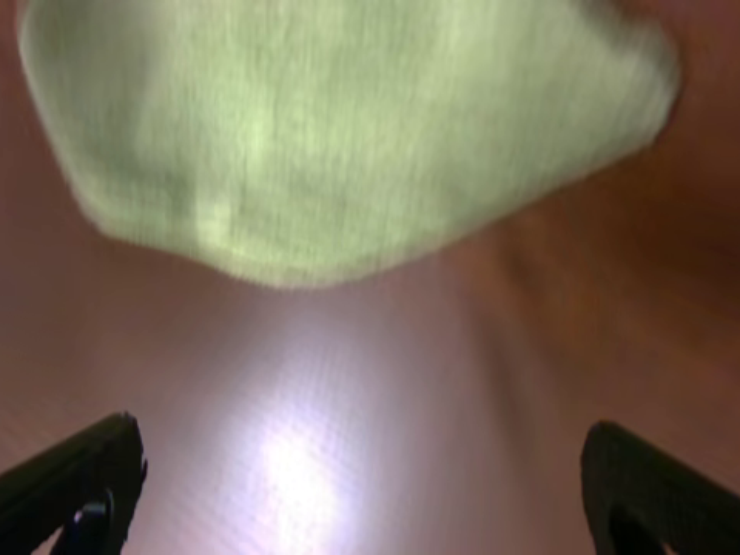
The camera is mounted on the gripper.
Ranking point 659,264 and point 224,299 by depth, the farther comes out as point 224,299.
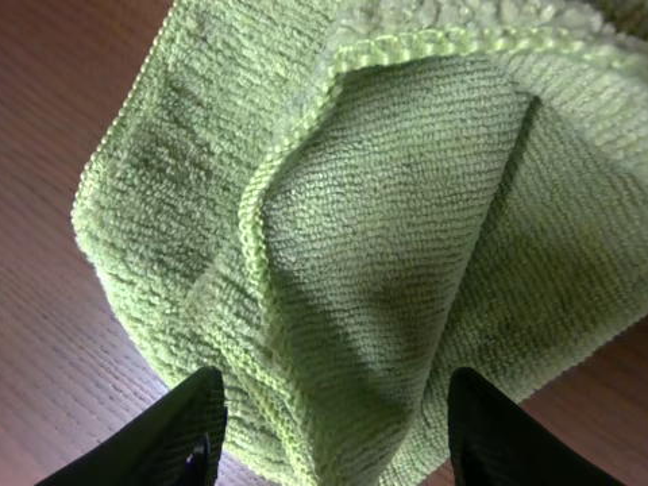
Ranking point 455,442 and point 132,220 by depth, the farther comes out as point 132,220.
